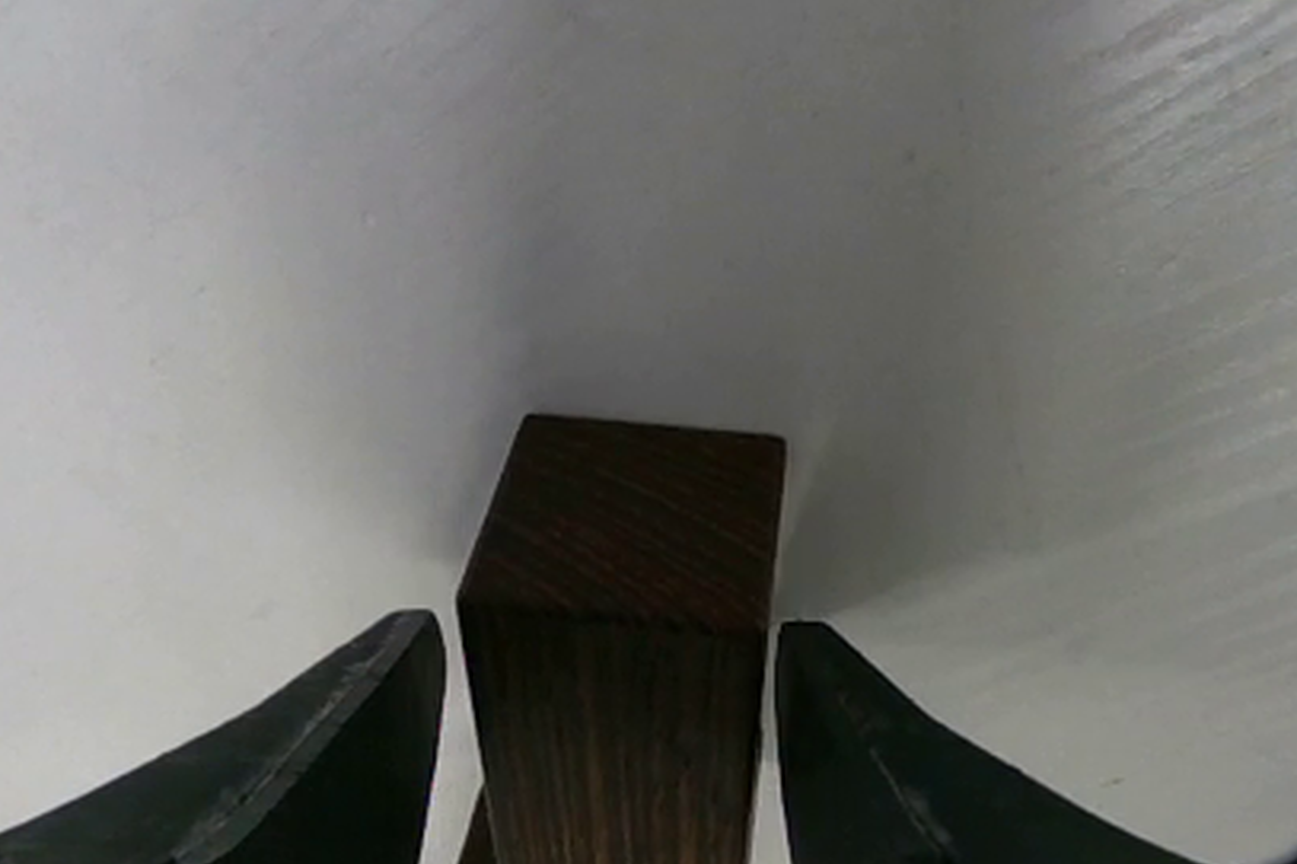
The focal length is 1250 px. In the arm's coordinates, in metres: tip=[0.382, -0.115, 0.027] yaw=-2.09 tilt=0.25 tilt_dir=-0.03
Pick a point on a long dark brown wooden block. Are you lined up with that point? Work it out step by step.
Long dark brown wooden block: pixel (619, 569)
Spot straight below the gripper: (607, 643)
Gap right in the picture ≈ 0.004 m
Gap up in the picture ≈ 0.024 m
Picture right, in the arm's axes = (cos(yaw), sin(yaw)) = (cos(-2.09), sin(-2.09)) = (-0.496, -0.868)
Picture up, in the arm's axes = (-sin(yaw), cos(yaw)) = (0.868, -0.496)
Move = gap right × picture right + gap up × picture up = 0.004 × (-0.496, -0.868) + 0.024 × (0.868, -0.496) = (0.019, -0.015) m
Target = tip + move = (0.382, -0.115) + (0.019, -0.015) = (0.401, -0.130) m
Length of the move = √(0.019² + (-0.015)²) = 0.024 m
Lined up (within 0.02 m)? 0.024 ≥ 0.02, so no
